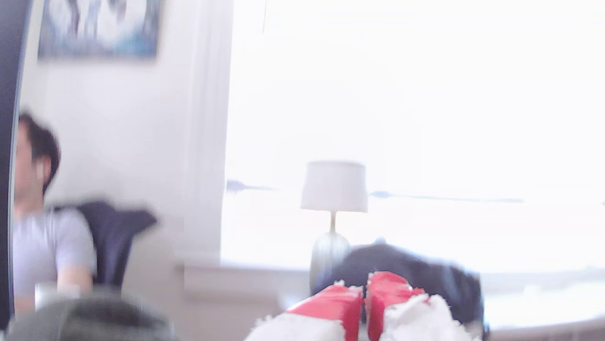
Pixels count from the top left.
What's the z-distance of pixel x=565, y=182 from the camera?
1.54m

I'd like the distance from the camera to pixel x=259, y=77.
1.41m

Give the depth of pixel x=268, y=64 relative to the camera.
1.41m

Are the camera and pixel x=105, y=91 separated by more than 0.6m? Write 1 for yes and 0 for no.
1

Need depth of pixel x=238, y=126 from the camera.
1.40m

